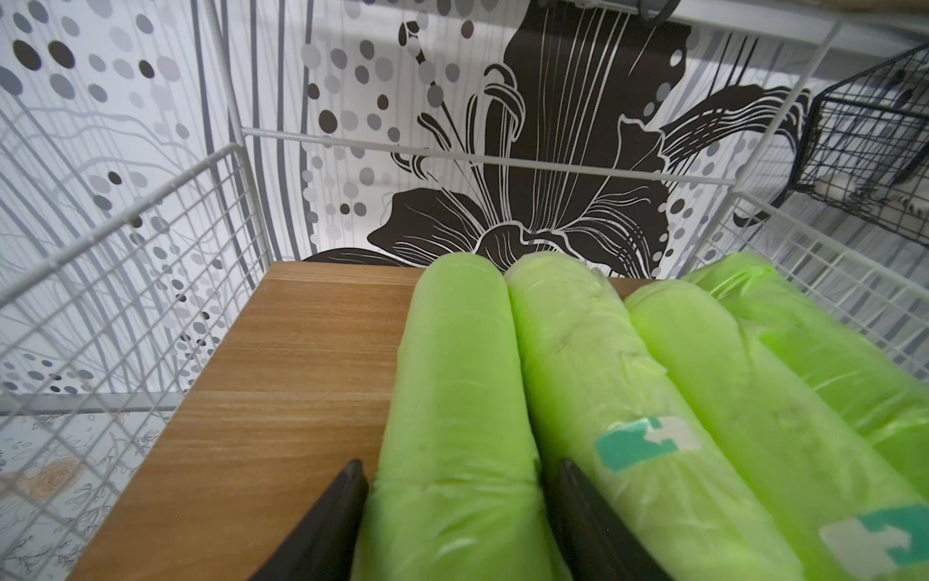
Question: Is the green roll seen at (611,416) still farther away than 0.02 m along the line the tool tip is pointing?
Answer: No.

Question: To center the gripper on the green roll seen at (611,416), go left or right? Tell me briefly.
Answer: Going by the photo, right.

